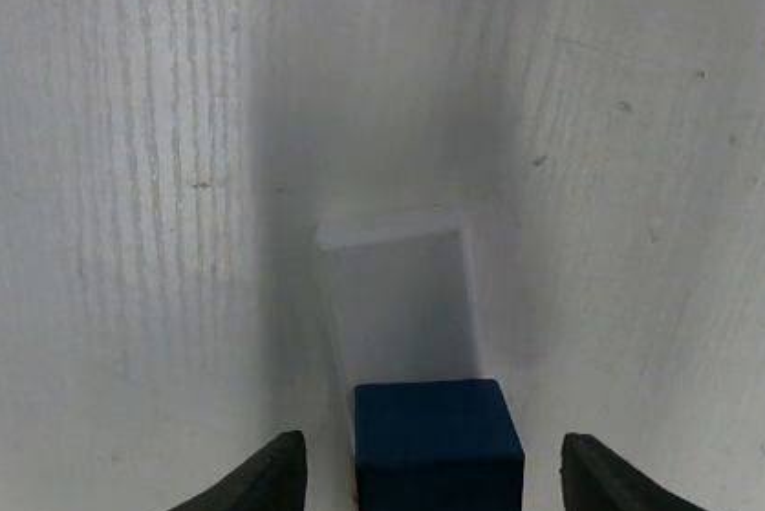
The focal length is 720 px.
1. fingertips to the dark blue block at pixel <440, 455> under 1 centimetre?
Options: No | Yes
No
